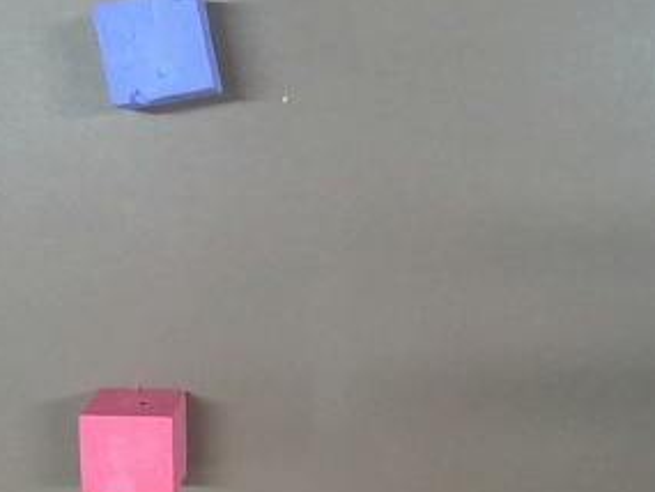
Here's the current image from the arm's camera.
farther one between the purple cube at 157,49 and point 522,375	point 522,375
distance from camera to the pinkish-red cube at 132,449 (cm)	55.1
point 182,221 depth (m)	0.593
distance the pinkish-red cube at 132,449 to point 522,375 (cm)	26.6
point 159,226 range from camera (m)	0.593
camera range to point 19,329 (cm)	59.8
